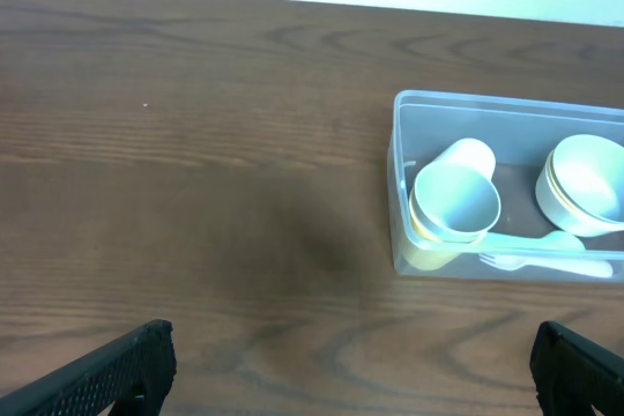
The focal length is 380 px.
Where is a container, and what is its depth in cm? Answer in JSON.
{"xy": [521, 126], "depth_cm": 43.4}
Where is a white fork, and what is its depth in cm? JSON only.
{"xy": [591, 267], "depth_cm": 36.9}
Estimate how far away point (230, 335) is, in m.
0.351
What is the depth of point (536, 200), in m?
0.465
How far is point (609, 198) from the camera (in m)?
0.440
